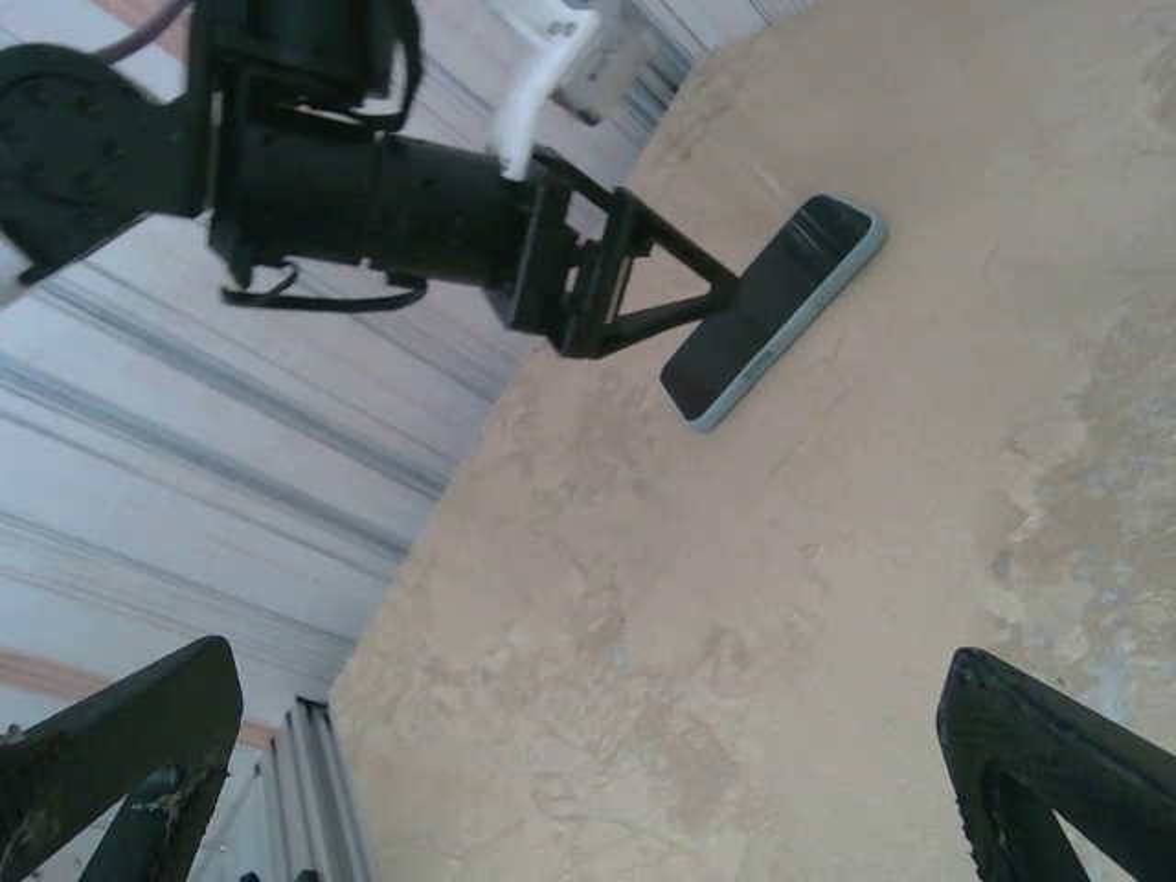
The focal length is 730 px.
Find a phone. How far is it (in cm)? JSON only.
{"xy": [831, 237], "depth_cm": 39.7}
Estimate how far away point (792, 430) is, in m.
0.364
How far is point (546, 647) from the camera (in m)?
0.438
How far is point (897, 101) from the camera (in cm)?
42.7
